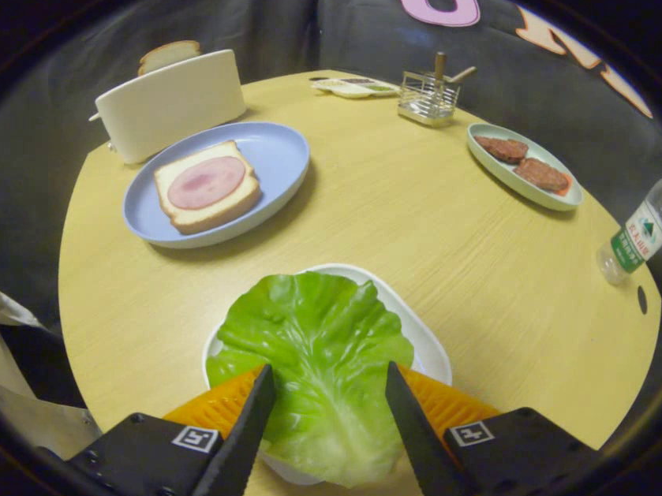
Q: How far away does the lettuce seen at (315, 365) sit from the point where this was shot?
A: The depth is 12.9 centimeters.
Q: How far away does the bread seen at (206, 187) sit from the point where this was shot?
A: The depth is 21.9 centimeters.
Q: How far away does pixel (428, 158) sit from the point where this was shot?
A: The depth is 29.5 centimeters.
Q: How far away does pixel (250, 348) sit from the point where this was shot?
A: The depth is 13.8 centimeters.
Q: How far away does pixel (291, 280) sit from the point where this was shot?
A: The depth is 15.8 centimeters.
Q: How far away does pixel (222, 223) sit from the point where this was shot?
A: The depth is 21.0 centimeters.
